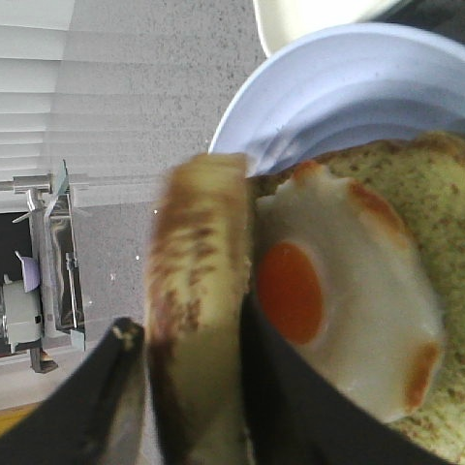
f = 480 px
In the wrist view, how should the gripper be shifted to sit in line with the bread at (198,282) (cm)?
0.1 to the right, 2.1 up
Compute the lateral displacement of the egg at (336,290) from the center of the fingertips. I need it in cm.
4.7 to the right
